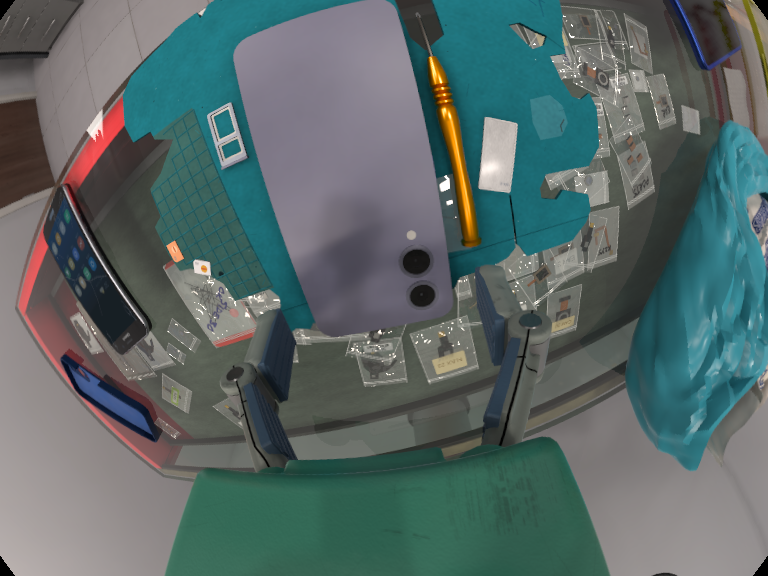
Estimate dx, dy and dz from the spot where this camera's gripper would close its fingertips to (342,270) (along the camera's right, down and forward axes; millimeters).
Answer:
(-18, -21, 11)

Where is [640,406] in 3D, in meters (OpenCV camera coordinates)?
(0.232, 0.107, 0.164)

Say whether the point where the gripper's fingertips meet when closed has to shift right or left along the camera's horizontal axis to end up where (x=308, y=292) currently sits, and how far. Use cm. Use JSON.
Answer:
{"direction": "left", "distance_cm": 3.7}

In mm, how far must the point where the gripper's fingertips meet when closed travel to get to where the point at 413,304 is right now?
27

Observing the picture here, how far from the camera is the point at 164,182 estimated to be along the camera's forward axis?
0.117 metres

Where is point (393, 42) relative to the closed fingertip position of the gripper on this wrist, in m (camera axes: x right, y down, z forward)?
(0.006, -0.116, -0.039)

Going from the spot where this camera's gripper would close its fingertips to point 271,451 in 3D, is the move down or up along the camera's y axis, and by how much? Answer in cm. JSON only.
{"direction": "down", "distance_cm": 3.2}

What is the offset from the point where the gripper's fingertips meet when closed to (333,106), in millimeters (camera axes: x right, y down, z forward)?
(-19, -90, -25)

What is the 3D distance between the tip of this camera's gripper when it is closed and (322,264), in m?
0.038

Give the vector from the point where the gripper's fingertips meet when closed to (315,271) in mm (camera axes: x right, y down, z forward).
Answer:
(-32, -21, 11)

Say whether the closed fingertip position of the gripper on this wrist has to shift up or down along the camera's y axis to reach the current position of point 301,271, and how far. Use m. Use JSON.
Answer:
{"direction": "up", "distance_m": 0.021}

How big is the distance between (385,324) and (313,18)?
6.23 inches

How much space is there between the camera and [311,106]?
100mm

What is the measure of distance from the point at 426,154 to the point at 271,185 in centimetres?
7.1

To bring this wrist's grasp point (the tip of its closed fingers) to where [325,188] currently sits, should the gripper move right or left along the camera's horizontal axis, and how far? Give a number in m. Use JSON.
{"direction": "left", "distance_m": 0.024}

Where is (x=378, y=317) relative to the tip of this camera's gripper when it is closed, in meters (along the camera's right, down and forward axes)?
(-0.001, 0.003, 0.025)

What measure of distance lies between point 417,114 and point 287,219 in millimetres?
75

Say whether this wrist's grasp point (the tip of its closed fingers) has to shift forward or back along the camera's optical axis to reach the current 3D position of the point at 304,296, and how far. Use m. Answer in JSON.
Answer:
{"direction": "forward", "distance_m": 0.027}

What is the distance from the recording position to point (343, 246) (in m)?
0.132

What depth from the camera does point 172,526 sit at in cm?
90.4
